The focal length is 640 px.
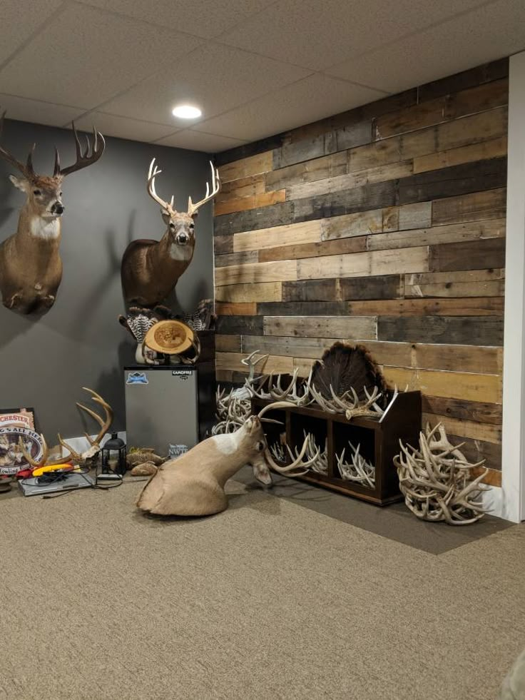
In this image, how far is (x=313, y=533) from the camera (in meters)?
3.38

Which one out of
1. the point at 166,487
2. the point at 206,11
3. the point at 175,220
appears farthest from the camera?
the point at 175,220

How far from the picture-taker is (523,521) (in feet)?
11.6

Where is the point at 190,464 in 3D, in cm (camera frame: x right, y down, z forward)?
(-41, 66, 371)

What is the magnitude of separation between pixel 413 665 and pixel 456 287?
2.22 meters

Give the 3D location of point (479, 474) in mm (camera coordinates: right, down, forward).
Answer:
(1244, 715, 3691)

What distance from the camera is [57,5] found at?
2.85 m

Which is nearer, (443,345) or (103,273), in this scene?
(443,345)

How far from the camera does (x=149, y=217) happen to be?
5246 mm

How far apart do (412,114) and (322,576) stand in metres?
2.79

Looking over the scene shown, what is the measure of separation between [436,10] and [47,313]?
3277 mm

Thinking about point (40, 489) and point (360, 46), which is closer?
point (360, 46)

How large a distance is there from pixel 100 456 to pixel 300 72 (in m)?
2.78

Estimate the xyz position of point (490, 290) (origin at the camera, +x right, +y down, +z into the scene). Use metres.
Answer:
(1.27, -0.33, 3.59)

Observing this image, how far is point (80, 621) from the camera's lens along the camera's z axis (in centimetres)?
246

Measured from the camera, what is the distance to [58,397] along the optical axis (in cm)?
487

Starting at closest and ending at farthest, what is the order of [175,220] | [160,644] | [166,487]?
[160,644] → [166,487] → [175,220]

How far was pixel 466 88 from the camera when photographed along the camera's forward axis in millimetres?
3678

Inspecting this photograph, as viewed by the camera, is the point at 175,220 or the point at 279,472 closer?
the point at 279,472

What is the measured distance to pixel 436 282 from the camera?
3865 mm

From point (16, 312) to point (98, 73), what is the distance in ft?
6.02

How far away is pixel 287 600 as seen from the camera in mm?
2637

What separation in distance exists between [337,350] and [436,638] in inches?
91.8
